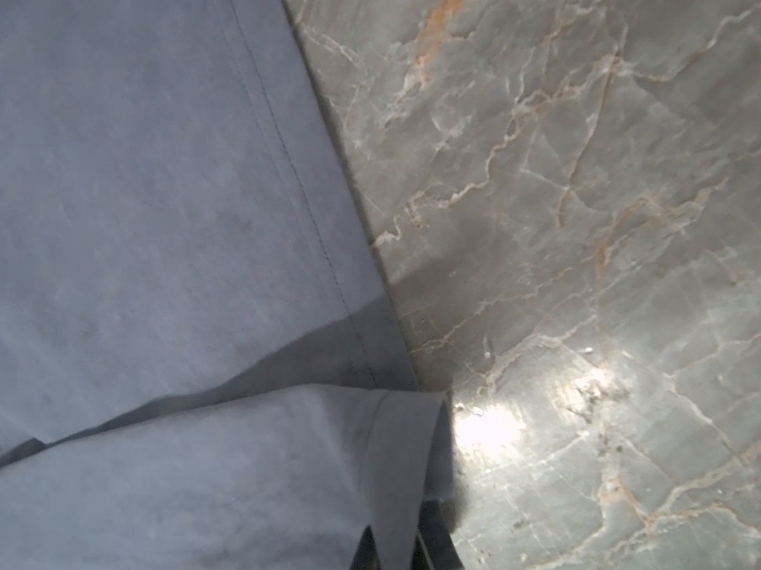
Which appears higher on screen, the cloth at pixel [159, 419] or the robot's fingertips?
The cloth at pixel [159, 419]
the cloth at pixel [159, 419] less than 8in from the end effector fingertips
Yes
